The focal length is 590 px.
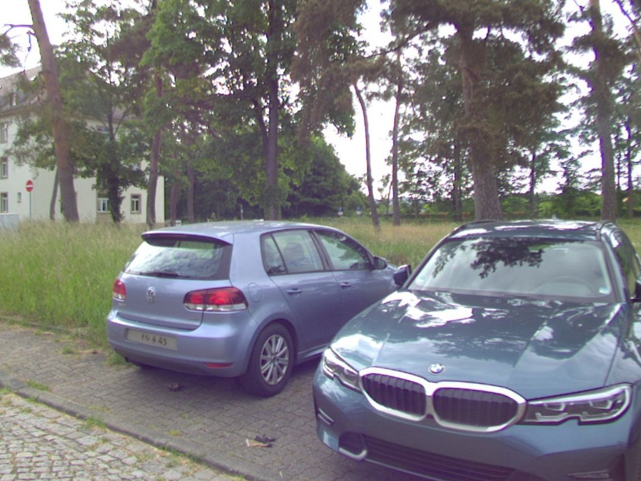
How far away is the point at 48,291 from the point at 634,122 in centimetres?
5252

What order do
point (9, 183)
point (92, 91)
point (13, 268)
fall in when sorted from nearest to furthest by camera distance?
point (13, 268), point (92, 91), point (9, 183)

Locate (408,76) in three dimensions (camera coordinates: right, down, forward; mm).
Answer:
(1266, -2329, 8651)

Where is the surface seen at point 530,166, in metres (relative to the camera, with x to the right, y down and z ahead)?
(3.87, -1.36, 11.41)

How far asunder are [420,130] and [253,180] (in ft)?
111

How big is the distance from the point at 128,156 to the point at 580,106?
24.4 meters

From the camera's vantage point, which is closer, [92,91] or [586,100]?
[586,100]

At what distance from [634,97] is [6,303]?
5132cm

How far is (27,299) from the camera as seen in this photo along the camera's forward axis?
25.0 feet

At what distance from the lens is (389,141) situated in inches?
2140

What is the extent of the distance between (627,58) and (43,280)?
10.7 metres

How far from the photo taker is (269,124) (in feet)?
79.2

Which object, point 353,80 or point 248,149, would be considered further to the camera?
point 248,149

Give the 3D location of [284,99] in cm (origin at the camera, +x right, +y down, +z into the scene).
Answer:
(-164, -617, 2597)

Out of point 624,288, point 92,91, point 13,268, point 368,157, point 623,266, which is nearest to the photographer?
point 624,288

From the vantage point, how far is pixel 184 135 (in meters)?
55.7

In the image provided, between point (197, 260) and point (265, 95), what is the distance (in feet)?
66.1

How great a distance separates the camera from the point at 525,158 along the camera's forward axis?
1142 centimetres

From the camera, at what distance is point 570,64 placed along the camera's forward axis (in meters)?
11.0

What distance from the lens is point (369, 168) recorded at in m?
39.2

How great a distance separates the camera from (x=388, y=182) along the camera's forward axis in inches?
2084

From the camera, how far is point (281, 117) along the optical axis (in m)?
26.2

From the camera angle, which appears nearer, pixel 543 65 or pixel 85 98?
pixel 543 65
